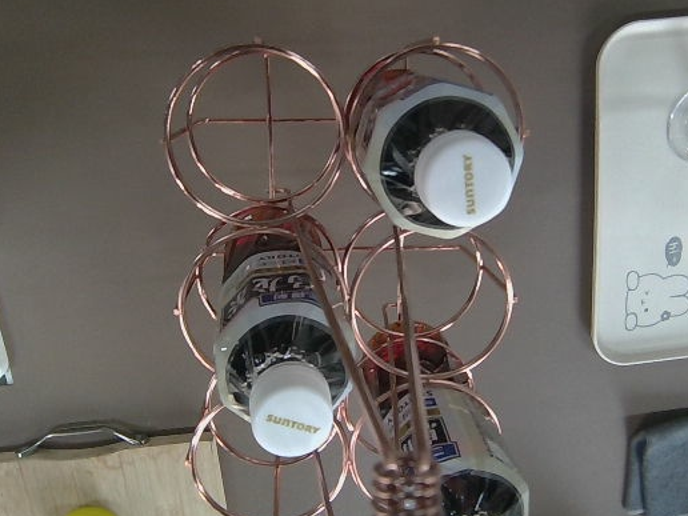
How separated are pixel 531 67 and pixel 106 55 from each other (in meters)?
0.338

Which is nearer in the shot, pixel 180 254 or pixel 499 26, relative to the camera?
pixel 499 26

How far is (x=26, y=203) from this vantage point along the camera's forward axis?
510 mm

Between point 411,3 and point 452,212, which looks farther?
point 411,3

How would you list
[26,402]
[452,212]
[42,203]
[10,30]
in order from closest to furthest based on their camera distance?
1. [452,212]
2. [10,30]
3. [42,203]
4. [26,402]

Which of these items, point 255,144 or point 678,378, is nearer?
point 255,144

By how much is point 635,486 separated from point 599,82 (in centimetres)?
40.6

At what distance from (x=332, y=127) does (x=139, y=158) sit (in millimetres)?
159

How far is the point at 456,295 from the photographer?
55.9cm

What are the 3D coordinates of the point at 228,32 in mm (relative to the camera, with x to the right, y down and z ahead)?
(-89, -175, 481)

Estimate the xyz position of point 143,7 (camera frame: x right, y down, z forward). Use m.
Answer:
(-0.153, -0.191, 0.472)

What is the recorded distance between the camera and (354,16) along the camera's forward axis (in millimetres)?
483

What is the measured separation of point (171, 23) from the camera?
1.562ft

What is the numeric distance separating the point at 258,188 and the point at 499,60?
224 mm

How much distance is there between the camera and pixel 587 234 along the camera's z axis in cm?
54.8

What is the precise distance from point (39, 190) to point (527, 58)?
0.411 m

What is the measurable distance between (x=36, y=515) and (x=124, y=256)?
10.54 inches

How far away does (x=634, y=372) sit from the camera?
594 millimetres

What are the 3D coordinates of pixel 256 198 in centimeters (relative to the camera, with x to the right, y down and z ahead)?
(-6.7, -4.6, 47.4)

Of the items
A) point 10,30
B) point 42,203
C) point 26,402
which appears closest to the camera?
point 10,30

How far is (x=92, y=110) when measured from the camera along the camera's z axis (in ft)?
1.613

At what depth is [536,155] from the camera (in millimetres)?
524

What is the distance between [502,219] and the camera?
0.540 meters
